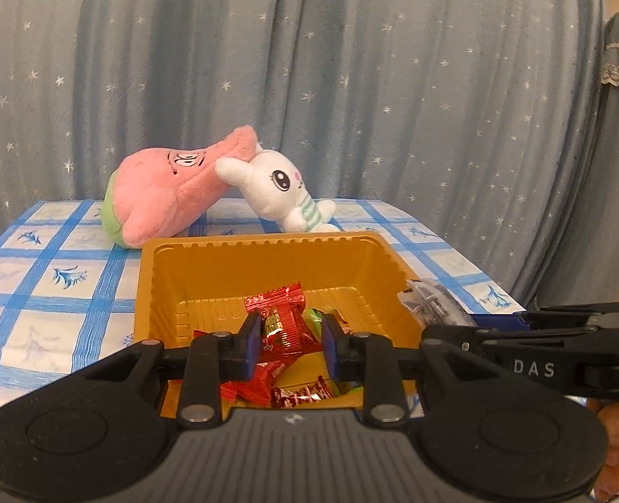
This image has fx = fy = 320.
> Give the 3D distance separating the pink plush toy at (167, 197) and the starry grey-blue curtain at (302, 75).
39.7cm
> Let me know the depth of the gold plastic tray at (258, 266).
34.2cm
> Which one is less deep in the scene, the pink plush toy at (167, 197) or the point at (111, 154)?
the pink plush toy at (167, 197)
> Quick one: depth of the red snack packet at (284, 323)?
14.8cm
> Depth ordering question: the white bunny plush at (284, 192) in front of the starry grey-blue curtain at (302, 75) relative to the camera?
yep
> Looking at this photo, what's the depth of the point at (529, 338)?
12.6cm
